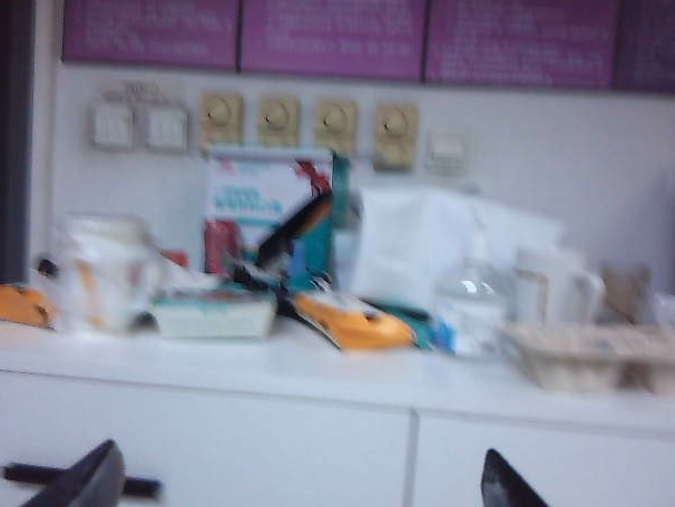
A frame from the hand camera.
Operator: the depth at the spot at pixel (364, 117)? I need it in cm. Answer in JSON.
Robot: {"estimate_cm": 108.1}
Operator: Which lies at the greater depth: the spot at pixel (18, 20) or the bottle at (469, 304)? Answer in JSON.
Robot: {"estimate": "spot at pixel (18, 20)"}
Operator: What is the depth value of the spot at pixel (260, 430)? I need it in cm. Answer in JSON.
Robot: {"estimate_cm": 46.5}
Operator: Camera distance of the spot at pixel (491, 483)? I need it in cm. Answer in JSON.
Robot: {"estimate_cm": 9.1}
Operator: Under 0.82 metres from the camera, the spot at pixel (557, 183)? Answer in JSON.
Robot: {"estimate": false}
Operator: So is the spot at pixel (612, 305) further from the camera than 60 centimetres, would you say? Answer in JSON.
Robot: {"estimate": true}
